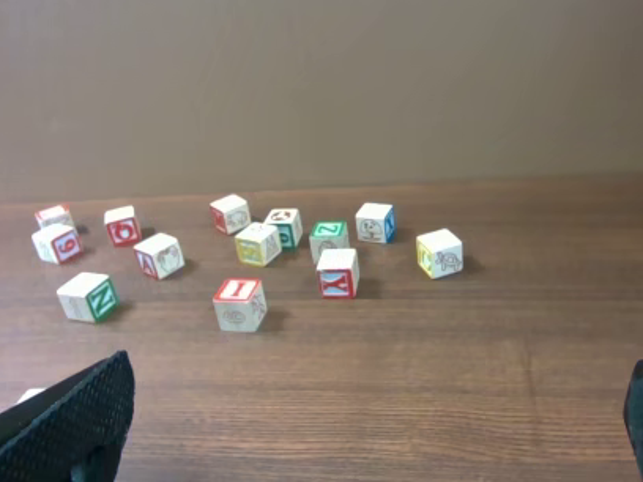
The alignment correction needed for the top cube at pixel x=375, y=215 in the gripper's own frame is 0.2 in left and 6.0 in down.
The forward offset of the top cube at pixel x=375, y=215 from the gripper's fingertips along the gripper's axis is 14.8 in.
